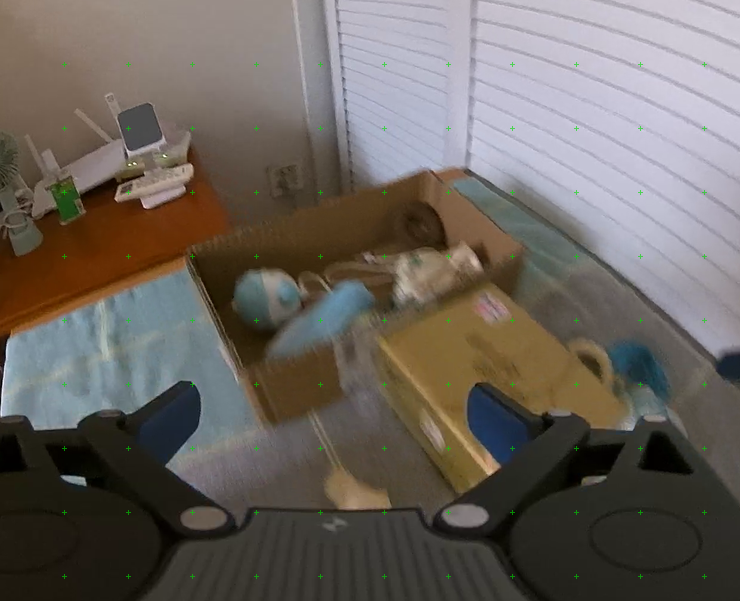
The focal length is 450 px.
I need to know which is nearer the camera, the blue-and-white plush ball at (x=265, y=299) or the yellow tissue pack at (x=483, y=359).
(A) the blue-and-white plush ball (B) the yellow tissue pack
(B)
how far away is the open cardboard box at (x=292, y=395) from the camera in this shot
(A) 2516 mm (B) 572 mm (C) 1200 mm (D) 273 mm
(D)
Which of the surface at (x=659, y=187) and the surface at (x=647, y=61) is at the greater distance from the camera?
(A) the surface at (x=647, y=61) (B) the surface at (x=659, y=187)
(B)
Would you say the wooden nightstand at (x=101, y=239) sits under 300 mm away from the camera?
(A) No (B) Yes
(A)
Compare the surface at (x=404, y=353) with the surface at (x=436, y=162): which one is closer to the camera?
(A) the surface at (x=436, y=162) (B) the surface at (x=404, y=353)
(B)
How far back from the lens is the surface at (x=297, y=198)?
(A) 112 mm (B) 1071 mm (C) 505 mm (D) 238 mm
(B)
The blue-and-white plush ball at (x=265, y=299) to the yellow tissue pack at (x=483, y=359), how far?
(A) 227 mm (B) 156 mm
(B)
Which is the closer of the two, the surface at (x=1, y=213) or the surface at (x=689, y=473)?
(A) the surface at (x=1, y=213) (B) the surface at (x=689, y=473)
(B)
